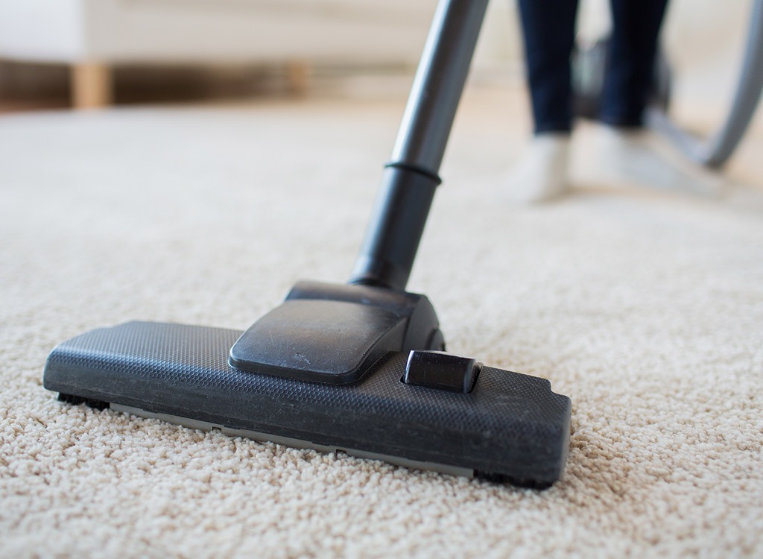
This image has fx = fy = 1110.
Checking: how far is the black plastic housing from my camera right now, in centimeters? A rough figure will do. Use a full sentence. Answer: The camera's distance to the black plastic housing comes out to 56cm.
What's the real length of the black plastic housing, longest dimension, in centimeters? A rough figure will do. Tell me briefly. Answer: At its longest, the black plastic housing measures roughly 26cm.
